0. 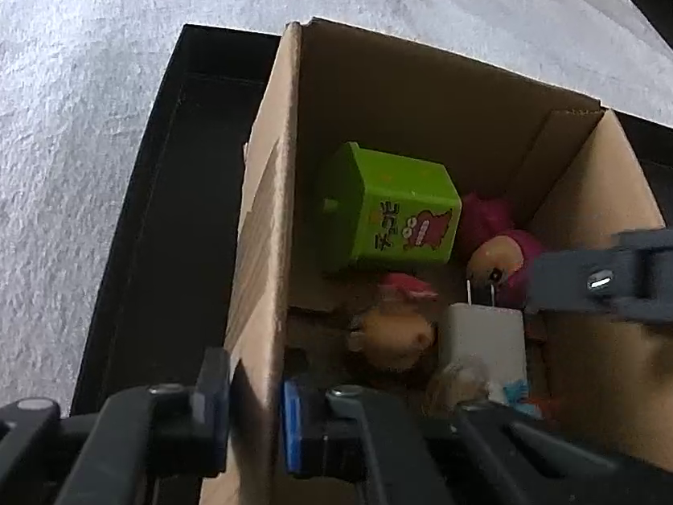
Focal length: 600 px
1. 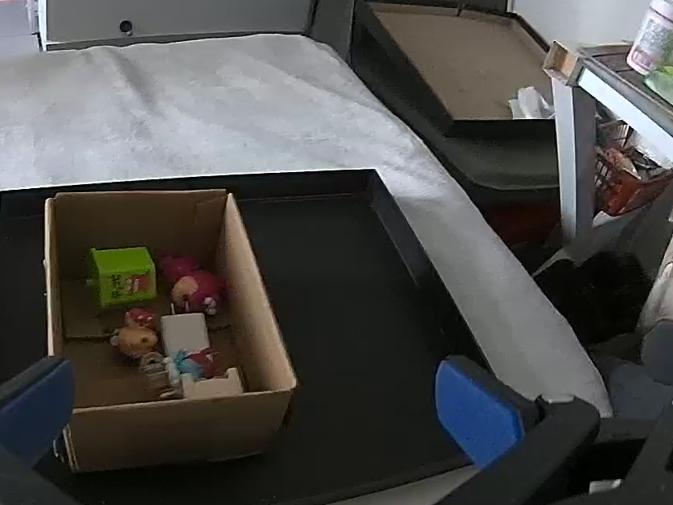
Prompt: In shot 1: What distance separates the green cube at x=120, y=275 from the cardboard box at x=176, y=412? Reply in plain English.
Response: The distance of the green cube at x=120, y=275 from the cardboard box at x=176, y=412 is about 15.4 centimeters.

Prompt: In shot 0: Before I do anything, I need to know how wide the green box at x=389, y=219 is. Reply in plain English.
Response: The breadth of the green box at x=389, y=219 is about 6.1 centimeters.

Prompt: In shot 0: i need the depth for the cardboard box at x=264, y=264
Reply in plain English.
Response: Looking through the camera, the cardboard box at x=264, y=264 is about 15.6 centimeters away.

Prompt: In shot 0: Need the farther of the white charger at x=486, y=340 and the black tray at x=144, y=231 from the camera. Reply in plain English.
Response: Depth comparison of the white charger at x=486, y=340 and the black tray at x=144, y=231: the farther is the black tray.

